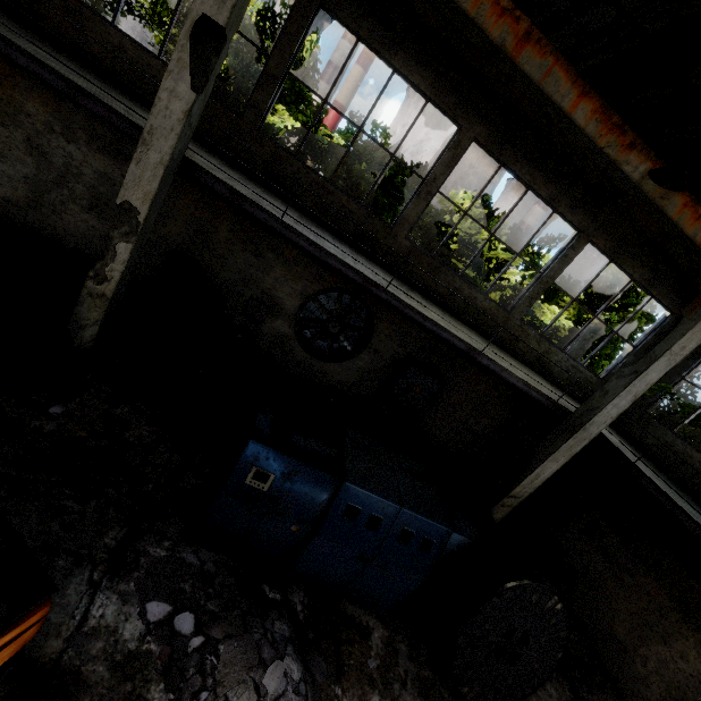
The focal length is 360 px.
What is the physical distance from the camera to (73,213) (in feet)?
27.6

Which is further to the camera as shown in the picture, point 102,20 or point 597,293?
point 597,293

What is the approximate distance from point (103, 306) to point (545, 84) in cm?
789

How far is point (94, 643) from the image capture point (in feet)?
12.4

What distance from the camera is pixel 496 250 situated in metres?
14.8

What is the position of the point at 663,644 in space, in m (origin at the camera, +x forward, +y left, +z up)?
(7.85, -6.74, -6.33)

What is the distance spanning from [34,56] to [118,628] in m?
7.70

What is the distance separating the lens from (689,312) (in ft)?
24.4

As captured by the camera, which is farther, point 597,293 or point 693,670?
point 597,293

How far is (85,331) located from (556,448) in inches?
397

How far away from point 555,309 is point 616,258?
5683 mm

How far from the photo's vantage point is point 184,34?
4.84m

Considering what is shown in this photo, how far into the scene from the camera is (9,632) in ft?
8.82

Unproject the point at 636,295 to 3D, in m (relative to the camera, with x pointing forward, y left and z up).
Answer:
(20.22, -15.92, 3.06)

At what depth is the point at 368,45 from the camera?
24.4 feet

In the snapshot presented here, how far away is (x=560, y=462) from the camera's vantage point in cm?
857

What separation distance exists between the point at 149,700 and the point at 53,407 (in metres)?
4.12

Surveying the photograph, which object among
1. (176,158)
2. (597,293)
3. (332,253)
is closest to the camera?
(176,158)

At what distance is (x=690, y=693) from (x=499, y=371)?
284 inches

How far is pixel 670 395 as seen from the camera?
9.94 meters

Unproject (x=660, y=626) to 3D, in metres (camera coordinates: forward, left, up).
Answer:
(8.01, -6.83, -6.07)

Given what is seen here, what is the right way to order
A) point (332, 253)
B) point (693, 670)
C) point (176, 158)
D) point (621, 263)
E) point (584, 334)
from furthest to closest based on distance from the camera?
point (584, 334) > point (621, 263) > point (693, 670) > point (332, 253) > point (176, 158)

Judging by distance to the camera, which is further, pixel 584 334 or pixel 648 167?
pixel 584 334
